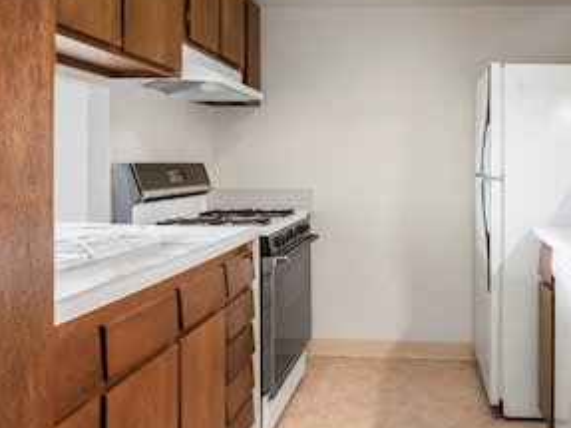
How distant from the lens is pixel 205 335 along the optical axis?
2.00 m

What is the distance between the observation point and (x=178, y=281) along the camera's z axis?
1.81 m

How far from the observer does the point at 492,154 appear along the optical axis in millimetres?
2802

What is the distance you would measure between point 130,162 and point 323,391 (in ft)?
5.18

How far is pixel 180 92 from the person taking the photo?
9.91ft

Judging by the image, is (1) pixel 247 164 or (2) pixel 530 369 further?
(1) pixel 247 164

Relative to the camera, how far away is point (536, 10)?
11.5 ft

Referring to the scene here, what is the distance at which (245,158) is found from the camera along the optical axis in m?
3.90

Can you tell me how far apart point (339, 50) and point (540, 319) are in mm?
2055

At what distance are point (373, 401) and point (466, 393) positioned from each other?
52 cm

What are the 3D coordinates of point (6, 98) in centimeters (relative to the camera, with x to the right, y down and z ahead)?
(-36, -15, 80)

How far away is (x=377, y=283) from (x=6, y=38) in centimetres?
319

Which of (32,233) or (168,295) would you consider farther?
(168,295)

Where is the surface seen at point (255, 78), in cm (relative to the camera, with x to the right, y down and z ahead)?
(-17, -83, 366)

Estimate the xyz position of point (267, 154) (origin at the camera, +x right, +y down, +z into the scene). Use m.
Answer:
(-0.11, -0.39, 3.88)

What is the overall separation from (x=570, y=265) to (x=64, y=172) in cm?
191

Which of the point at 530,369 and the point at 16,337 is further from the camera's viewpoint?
the point at 530,369

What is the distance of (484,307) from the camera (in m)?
3.05

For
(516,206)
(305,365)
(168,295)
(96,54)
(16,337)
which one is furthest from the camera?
(305,365)

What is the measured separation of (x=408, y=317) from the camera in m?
3.74

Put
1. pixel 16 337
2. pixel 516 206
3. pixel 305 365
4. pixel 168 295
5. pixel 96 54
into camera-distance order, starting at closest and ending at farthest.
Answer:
1. pixel 16 337
2. pixel 168 295
3. pixel 96 54
4. pixel 516 206
5. pixel 305 365

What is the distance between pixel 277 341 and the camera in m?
2.81

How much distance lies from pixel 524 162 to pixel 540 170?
82 millimetres
